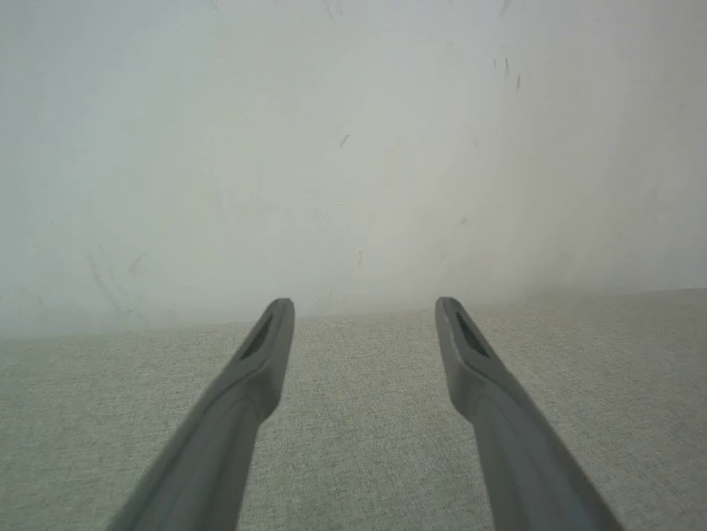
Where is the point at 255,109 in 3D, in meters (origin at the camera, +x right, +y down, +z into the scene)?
(-0.090, -0.142, 0.333)

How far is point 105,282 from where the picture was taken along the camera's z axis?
1.249 ft

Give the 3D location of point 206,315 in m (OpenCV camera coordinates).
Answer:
(-0.164, 0.056, 0.419)

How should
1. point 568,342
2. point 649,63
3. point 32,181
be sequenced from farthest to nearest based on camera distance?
point 649,63 > point 32,181 > point 568,342

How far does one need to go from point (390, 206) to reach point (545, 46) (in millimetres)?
234

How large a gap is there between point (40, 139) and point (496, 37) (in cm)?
42.6

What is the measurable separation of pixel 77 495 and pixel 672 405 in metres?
0.333

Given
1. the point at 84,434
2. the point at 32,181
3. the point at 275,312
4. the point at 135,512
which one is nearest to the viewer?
the point at 135,512

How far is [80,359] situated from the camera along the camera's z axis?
256 millimetres

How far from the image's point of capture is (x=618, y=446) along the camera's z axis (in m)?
0.190

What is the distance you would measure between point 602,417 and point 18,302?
0.512m

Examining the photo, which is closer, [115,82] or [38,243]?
[115,82]

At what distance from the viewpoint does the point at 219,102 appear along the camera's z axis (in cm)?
32.5

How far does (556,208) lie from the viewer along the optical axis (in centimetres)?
45.9

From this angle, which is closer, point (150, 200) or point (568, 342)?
point (568, 342)

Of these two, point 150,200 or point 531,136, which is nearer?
point 150,200

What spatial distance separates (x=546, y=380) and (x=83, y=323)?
1.452 feet

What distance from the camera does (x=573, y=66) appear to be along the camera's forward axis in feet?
1.228

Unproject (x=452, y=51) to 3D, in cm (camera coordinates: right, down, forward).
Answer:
(9.7, -20.9, 34.3)

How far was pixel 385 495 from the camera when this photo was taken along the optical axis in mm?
164

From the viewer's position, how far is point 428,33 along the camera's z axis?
0.331m

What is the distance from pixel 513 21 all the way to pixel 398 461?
400 mm

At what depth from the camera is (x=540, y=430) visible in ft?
0.206
